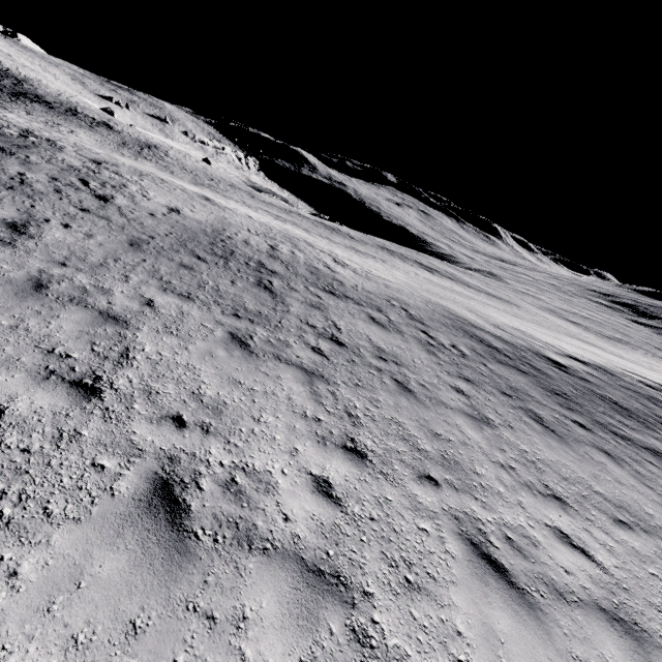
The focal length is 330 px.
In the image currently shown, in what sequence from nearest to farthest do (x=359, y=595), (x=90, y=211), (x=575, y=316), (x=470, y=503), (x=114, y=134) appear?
(x=359, y=595) → (x=470, y=503) → (x=90, y=211) → (x=114, y=134) → (x=575, y=316)

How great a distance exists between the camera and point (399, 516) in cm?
457

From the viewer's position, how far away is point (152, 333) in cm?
650

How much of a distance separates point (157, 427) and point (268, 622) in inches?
107

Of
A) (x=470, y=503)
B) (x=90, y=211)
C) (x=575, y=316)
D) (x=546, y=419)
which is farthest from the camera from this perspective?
(x=575, y=316)

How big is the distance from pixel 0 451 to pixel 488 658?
215 inches

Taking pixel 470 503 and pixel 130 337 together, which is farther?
pixel 130 337

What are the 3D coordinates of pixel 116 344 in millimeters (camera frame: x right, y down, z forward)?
(-3761, 245, 5801)

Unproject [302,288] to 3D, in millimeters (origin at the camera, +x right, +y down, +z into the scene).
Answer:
(-1054, -1591, 12266)

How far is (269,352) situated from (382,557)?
4.62 metres

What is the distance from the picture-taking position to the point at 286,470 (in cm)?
462

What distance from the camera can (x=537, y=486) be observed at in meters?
6.39

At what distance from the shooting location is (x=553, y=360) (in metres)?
15.5

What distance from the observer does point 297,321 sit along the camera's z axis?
953 centimetres

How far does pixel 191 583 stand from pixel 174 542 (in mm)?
441

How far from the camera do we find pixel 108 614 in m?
2.63

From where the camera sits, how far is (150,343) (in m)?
6.18

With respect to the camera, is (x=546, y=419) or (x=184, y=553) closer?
(x=184, y=553)

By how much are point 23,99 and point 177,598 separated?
82707 millimetres

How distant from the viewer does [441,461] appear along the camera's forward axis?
6.05 meters

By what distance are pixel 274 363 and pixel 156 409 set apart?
2.67 m

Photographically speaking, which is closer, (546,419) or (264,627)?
(264,627)

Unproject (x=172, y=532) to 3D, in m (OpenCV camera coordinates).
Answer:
(-1.61, 2.04, 3.36)
